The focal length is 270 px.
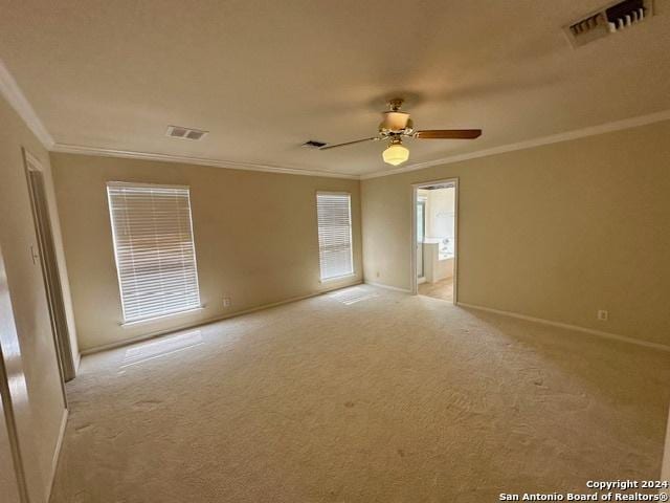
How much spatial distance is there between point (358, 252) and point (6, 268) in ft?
16.7

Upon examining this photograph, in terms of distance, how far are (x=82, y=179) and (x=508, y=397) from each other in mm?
4782

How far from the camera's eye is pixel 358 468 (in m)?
1.61

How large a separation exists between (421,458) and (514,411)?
2.90 feet

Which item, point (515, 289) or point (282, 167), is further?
point (282, 167)

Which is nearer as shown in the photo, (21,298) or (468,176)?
(21,298)

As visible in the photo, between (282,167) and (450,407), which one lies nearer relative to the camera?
(450,407)

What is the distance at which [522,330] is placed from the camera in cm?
340

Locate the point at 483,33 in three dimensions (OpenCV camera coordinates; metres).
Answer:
(0.77, -1.14, 1.42)

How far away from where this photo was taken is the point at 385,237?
551 cm

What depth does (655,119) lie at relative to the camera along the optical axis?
266cm

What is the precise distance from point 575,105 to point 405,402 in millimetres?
2932

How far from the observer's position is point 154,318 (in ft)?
11.9

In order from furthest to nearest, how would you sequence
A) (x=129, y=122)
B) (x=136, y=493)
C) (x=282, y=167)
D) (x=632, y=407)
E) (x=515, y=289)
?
(x=282, y=167) → (x=515, y=289) → (x=129, y=122) → (x=632, y=407) → (x=136, y=493)

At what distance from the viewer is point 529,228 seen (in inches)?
142

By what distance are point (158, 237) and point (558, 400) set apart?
14.8ft

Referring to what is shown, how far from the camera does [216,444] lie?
1826 millimetres

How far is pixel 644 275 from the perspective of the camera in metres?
2.85

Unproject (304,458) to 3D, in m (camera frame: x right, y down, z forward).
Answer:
(-0.19, 1.29, 1.70)

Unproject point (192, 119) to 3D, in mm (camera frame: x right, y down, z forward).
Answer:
(-1280, -1177, 2445)

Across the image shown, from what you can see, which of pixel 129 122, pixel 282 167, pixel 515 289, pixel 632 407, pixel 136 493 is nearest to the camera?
pixel 136 493

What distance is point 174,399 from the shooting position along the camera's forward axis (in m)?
2.32

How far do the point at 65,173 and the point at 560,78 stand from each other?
471cm
